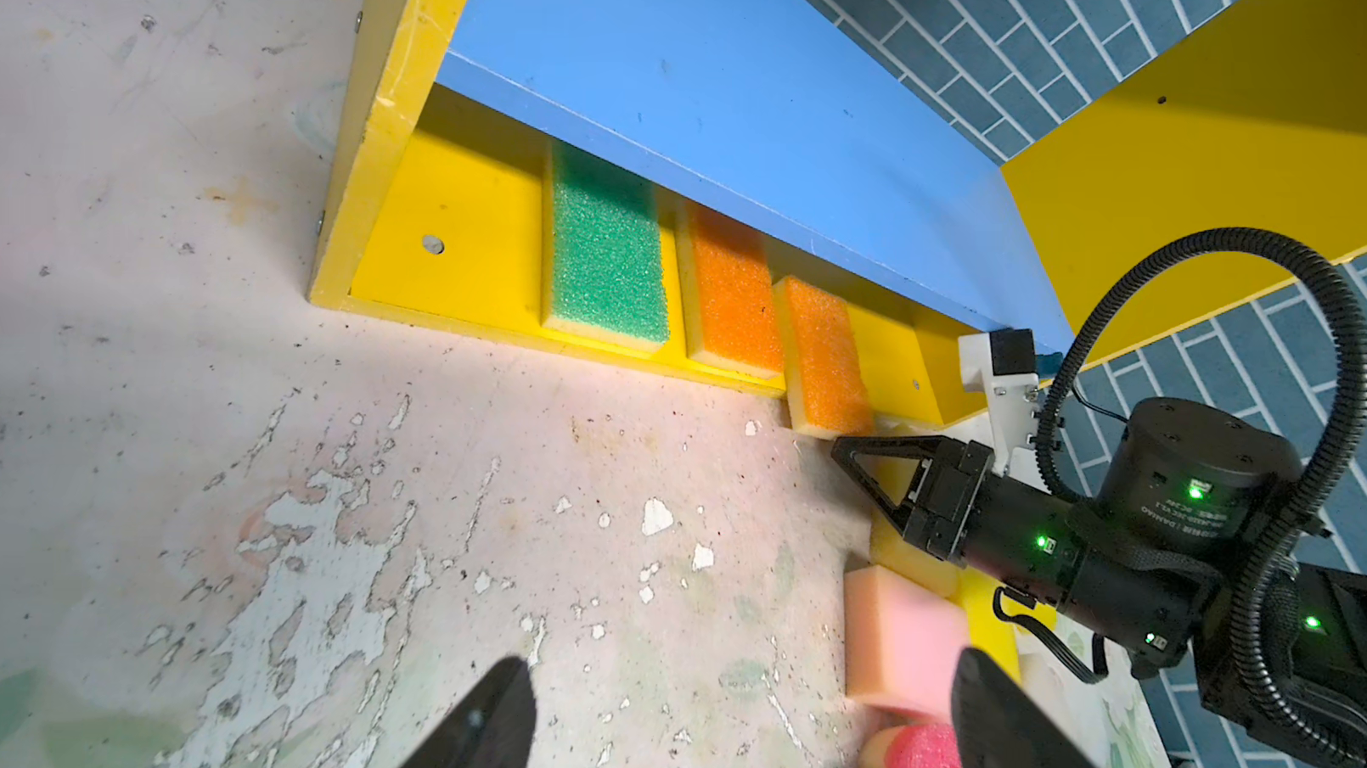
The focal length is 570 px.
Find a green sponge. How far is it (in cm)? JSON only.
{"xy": [604, 241], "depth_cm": 32.5}
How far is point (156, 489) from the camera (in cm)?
19.2
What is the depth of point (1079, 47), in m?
0.72
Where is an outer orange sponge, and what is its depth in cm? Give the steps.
Position in the image: (825, 360)
Edge pixels: (810, 285), (835, 437)
Apparent span = √((835 - 810)² + (437 - 285)²) = 154 px
True span ≈ 11.5 cm
Depth = focal length × true span / apparent span = 570 × 11.5 / 154 = 42.6 cm
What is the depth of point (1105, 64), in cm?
75.5
